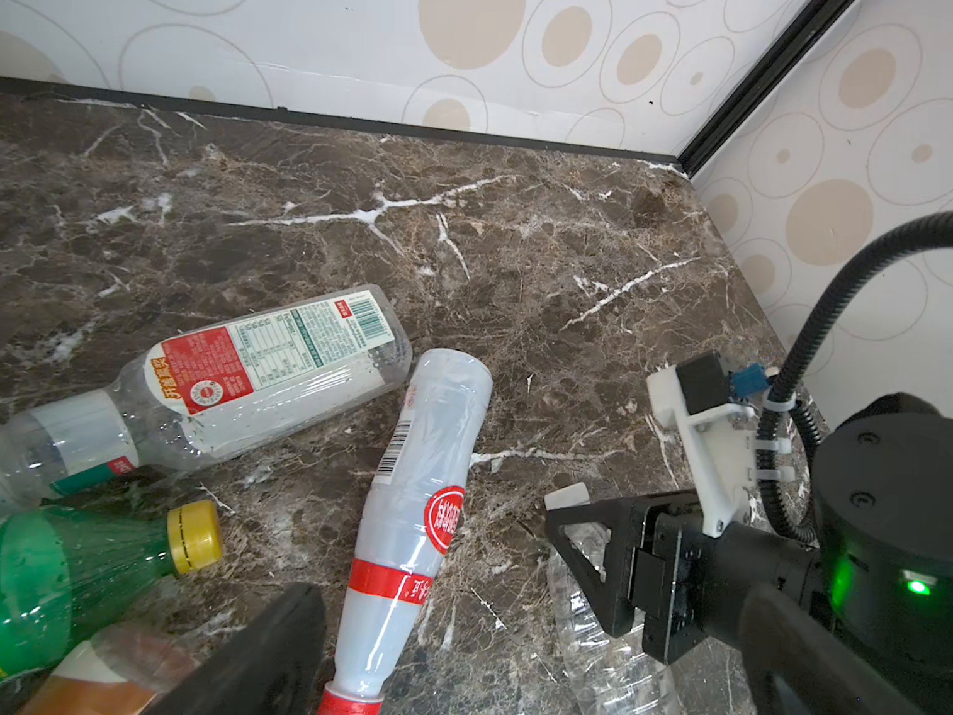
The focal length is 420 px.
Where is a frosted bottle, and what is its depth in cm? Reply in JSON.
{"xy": [417, 496], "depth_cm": 24.2}
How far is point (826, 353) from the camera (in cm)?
60.3
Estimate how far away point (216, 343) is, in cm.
22.2
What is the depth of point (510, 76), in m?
0.468
